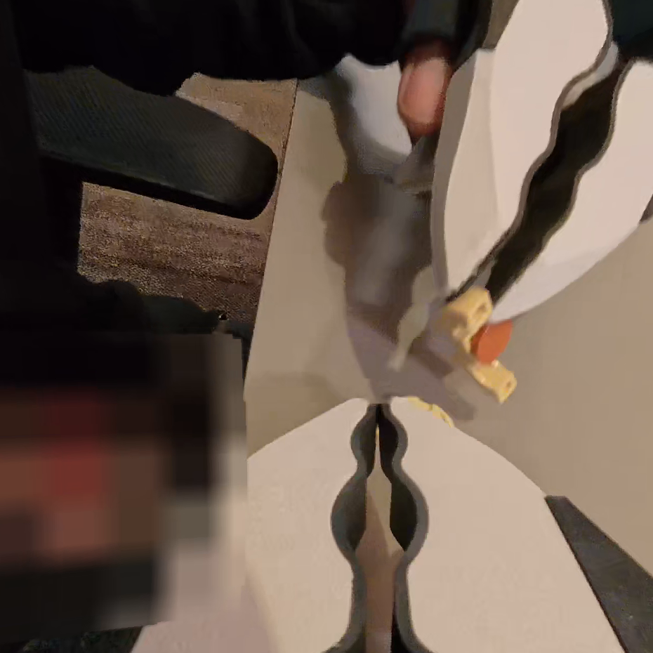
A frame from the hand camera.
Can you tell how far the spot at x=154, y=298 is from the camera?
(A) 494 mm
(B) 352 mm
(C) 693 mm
(B) 352 mm

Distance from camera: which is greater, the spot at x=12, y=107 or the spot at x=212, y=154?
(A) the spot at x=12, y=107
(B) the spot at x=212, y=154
(B) the spot at x=212, y=154

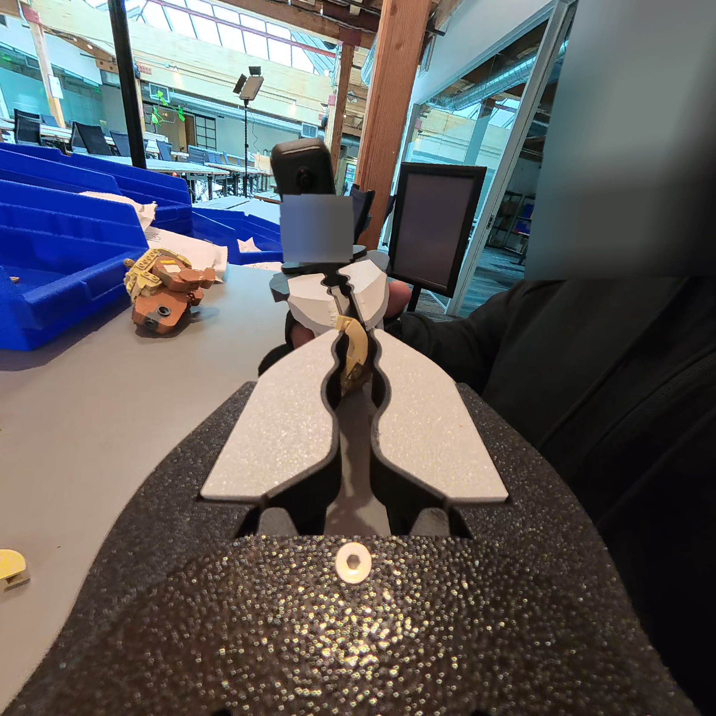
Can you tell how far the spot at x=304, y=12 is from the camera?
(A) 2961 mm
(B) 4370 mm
(B) 4370 mm

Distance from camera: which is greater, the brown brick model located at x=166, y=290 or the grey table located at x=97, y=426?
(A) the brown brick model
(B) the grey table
(A) the brown brick model

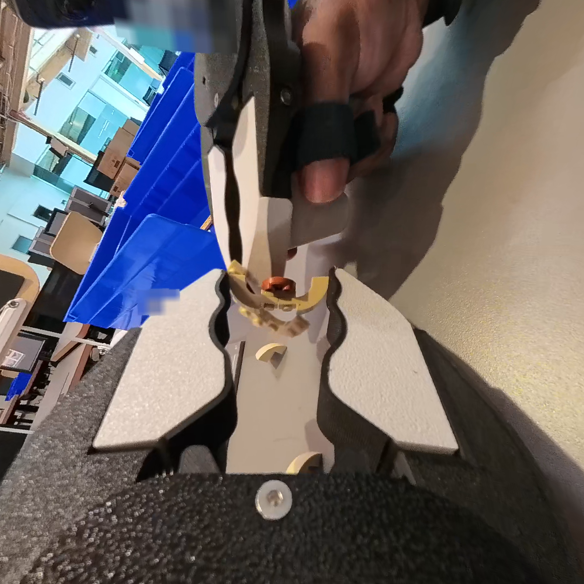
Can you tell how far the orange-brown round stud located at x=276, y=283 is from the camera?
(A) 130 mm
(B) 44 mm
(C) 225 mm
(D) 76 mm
(A) 130 mm

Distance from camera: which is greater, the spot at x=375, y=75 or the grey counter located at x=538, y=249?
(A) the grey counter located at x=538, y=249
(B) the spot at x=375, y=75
(B) the spot at x=375, y=75

